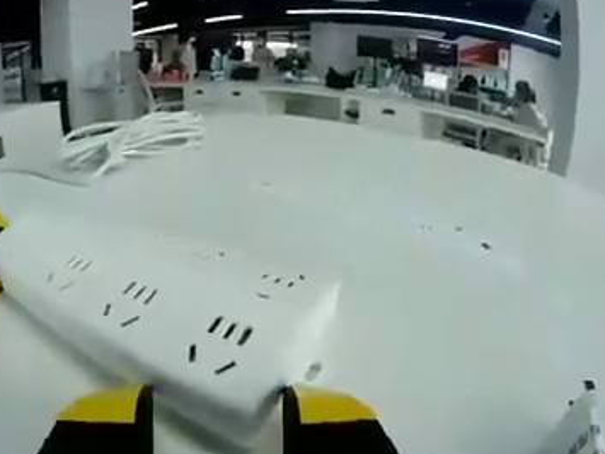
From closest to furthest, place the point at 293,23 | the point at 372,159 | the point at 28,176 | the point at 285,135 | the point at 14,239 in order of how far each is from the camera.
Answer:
the point at 14,239 < the point at 28,176 < the point at 372,159 < the point at 285,135 < the point at 293,23

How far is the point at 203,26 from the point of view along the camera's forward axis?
452.1cm

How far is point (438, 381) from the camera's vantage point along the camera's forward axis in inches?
6.20

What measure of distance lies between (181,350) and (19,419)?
78 millimetres

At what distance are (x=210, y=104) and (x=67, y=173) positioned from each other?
242.0 cm

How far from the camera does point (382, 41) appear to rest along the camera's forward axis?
4.354 metres

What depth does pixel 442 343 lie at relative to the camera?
7.21 inches

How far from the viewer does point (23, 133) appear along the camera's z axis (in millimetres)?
1511

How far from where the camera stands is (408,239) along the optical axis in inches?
11.73

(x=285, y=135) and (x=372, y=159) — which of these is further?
(x=285, y=135)

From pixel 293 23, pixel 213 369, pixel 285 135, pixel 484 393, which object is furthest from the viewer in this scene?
pixel 293 23

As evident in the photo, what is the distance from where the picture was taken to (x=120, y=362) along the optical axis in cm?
12.7

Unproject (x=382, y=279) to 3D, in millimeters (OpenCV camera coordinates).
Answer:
(55, 34, 238)

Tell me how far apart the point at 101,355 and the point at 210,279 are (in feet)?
0.200

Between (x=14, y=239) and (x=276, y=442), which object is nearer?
(x=276, y=442)

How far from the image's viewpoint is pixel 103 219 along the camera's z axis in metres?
0.280

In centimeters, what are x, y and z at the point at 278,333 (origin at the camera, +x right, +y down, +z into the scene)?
(-0.8, 4.1, 13.6)

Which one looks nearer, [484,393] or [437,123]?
[484,393]

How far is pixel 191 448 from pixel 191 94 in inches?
114.92

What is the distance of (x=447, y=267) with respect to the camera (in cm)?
26.1

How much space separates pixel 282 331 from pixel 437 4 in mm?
5310

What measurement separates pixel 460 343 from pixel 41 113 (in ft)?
7.357

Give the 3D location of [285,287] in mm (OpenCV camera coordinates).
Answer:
(-7, 27, 160)
